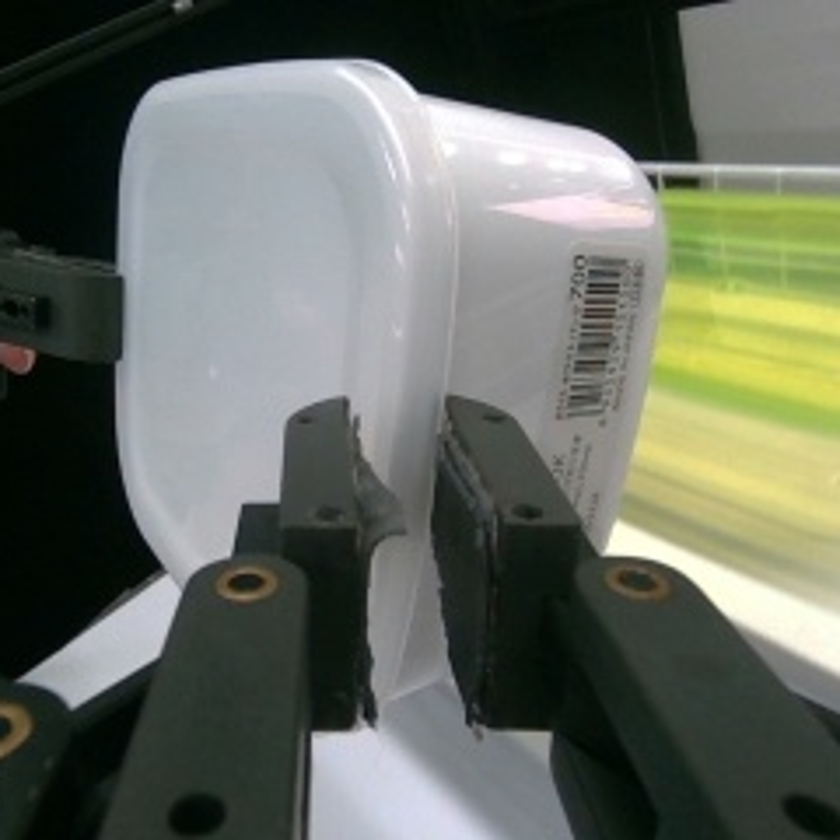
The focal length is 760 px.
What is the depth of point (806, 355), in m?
0.275
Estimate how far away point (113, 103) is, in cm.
107.2
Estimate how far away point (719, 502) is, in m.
0.228
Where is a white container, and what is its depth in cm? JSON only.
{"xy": [397, 253], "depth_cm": 10.4}
